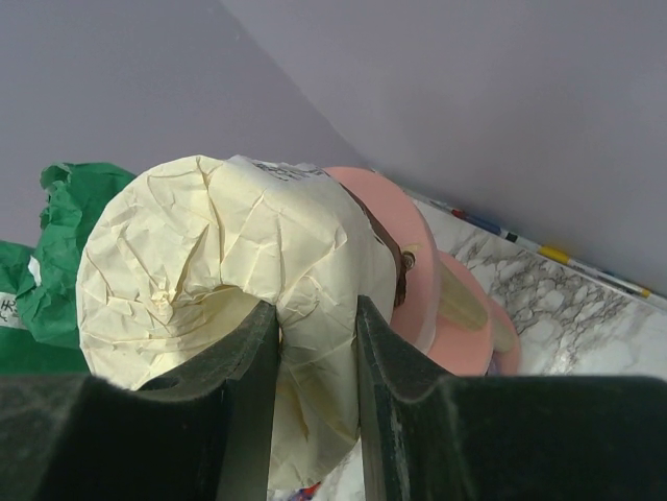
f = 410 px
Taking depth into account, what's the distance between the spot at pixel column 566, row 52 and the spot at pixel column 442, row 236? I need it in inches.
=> roughly 15.5 in
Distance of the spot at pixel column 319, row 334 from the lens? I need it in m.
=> 0.130 m.
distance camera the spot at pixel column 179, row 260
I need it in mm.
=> Its depth is about 130 mm.
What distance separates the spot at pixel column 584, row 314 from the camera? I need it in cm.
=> Looks like 50.7 cm.
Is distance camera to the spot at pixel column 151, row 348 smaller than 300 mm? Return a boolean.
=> True
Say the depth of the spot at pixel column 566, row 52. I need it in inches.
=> 10.3 in.
